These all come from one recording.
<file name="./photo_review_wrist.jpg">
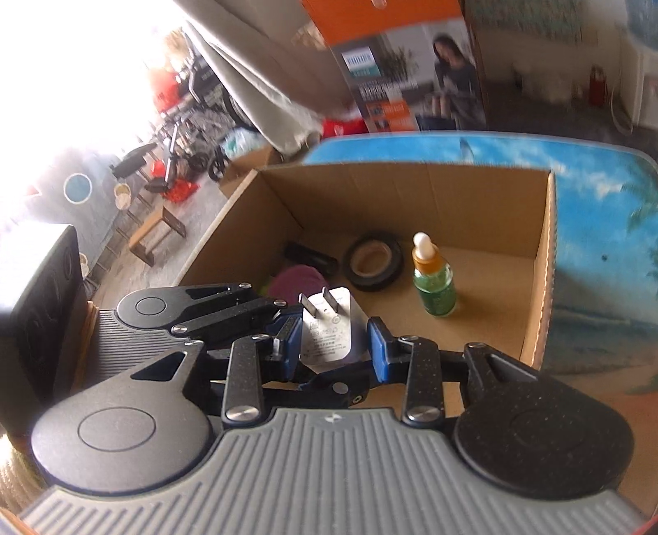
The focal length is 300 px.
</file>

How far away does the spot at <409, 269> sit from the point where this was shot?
33.8 centimetres
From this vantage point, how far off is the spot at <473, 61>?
72.3 centimetres
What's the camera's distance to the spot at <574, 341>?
21.2 centimetres
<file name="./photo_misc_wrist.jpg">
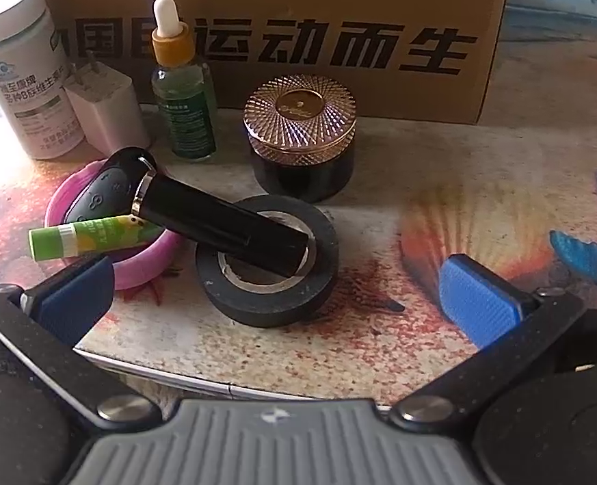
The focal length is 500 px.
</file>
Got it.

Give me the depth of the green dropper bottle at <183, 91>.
26.0 centimetres
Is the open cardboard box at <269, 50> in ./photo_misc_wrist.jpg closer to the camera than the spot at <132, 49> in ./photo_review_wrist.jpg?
Yes
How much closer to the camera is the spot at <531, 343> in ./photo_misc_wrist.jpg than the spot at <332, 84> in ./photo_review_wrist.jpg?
128.3 centimetres
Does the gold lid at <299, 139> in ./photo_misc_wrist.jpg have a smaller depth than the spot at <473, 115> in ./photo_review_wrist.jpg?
Yes
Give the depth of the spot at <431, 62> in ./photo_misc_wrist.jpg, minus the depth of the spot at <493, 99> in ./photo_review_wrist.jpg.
-91.2 centimetres
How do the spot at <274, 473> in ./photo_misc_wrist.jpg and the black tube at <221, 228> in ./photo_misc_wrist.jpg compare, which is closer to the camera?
The spot at <274, 473> in ./photo_misc_wrist.jpg
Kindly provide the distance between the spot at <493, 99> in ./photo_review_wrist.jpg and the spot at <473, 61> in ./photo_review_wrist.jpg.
58.8 centimetres
